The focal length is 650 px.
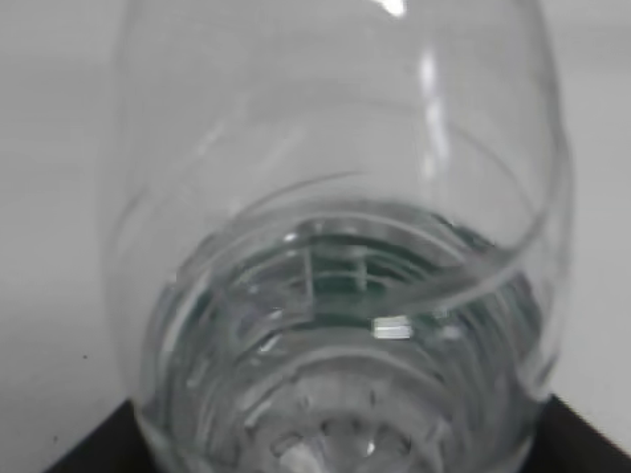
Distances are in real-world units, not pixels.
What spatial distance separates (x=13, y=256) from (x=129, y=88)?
11.8 centimetres

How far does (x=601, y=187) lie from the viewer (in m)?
0.256

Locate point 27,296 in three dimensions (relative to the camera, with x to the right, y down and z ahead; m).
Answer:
(-0.098, 0.020, 0.225)

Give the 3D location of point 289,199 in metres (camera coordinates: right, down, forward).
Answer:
(-0.010, -0.015, 0.254)

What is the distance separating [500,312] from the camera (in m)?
0.209

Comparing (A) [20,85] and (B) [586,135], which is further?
(A) [20,85]

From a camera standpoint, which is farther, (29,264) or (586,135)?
(586,135)

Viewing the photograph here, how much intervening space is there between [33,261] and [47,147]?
76mm

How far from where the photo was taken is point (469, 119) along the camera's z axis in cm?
29.4

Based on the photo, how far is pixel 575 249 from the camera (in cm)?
23.1

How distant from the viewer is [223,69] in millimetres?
335

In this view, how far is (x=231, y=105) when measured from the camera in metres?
0.309

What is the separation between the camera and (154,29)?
368 mm

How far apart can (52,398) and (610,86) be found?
0.905 feet

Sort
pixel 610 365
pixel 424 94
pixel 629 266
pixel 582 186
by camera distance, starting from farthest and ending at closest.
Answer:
pixel 424 94, pixel 582 186, pixel 629 266, pixel 610 365

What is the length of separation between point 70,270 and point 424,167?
142 mm

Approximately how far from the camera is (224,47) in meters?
0.352

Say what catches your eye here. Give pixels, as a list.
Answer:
- bottle (338, 260)
